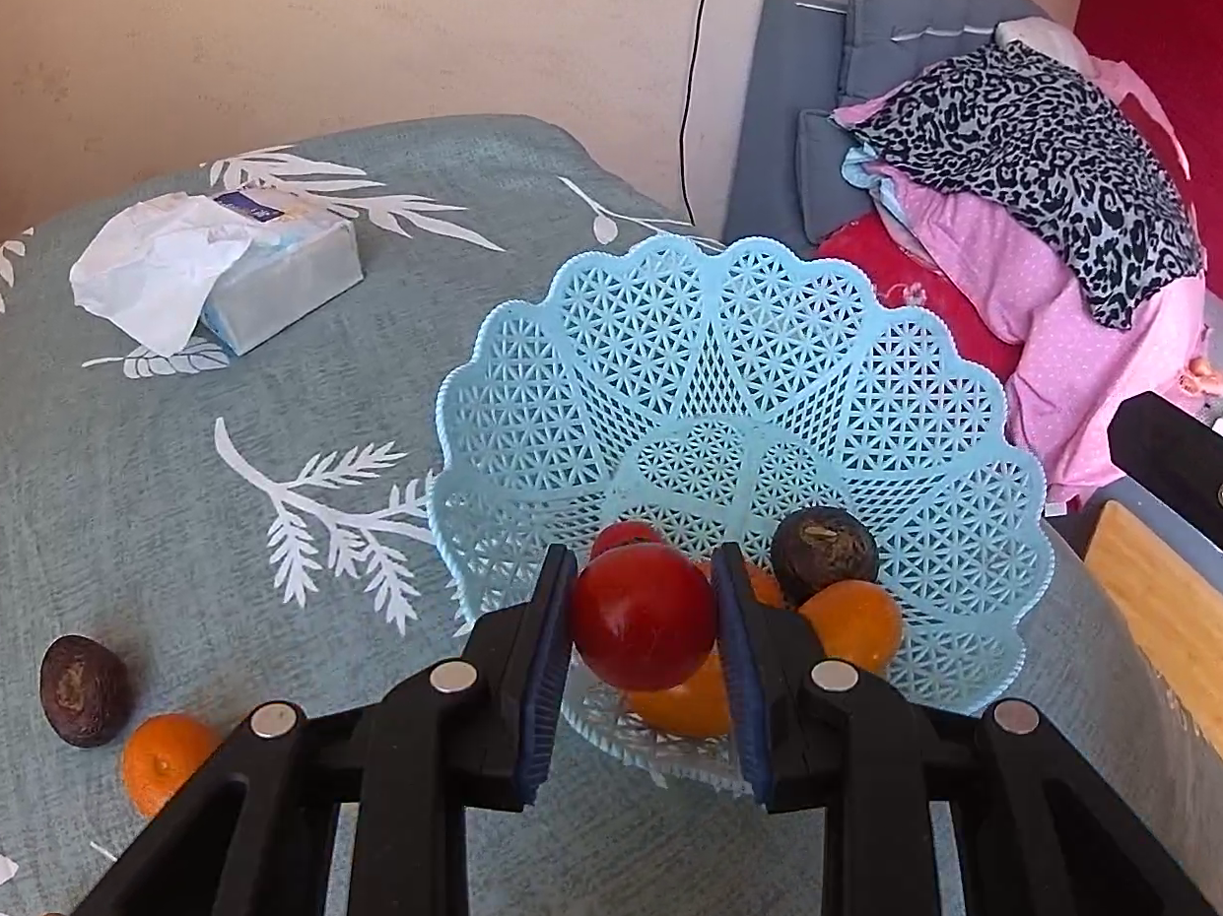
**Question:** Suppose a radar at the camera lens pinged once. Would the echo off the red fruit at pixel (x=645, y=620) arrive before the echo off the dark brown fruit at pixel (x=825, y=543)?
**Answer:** yes

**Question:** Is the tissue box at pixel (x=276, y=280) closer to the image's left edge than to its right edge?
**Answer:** yes

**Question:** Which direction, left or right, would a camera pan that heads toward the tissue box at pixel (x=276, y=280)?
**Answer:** left

